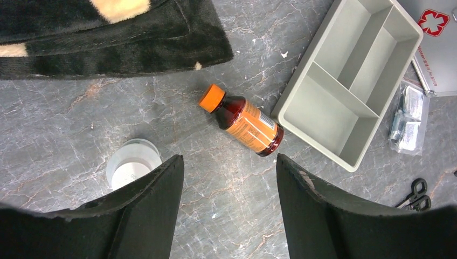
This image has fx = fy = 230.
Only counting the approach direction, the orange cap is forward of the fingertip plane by 10 cm.
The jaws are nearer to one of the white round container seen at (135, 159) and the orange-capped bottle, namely the white round container.
